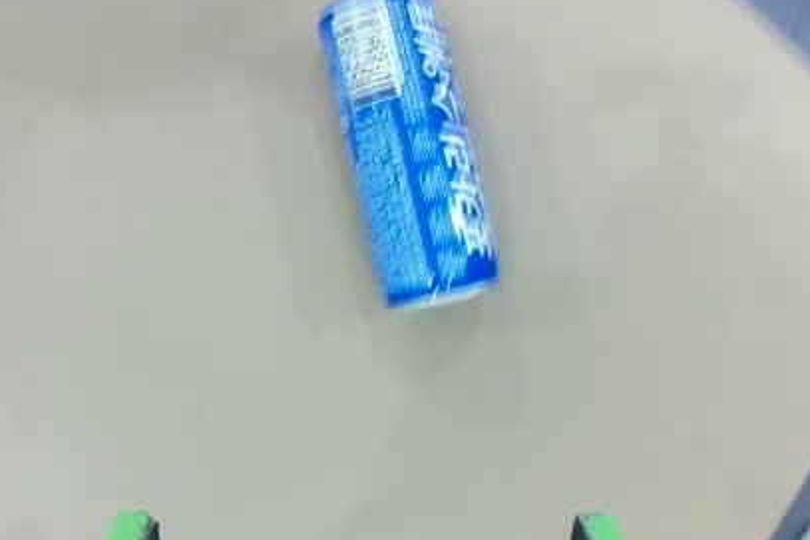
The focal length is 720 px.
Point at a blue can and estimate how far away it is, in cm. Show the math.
Location: (405, 130)
Edge pixels: (352, 156), (466, 129)
Apparent size = √((466 − 352)² + (156 − 129)²) = 117 px
Real size ≈ 4.8 cm
Distance from the camera = focal length × real size / apparent size = 720 × 4.8 / 117 = 29.5 cm
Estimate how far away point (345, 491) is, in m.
0.342
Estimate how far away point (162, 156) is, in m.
0.316
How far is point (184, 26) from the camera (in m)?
0.310
